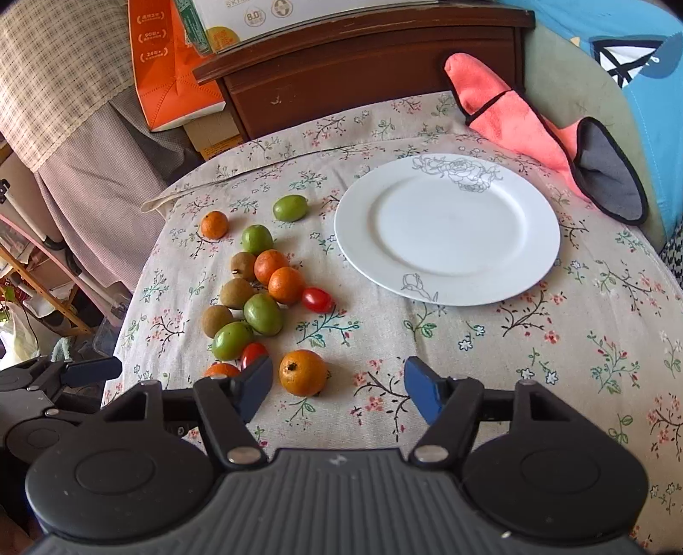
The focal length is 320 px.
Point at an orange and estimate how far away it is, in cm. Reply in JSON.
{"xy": [302, 369], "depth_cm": 19.9}
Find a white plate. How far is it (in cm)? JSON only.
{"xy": [456, 230], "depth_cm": 27.0}
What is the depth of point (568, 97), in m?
0.283
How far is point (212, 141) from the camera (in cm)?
57.2
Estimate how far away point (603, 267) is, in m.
0.208
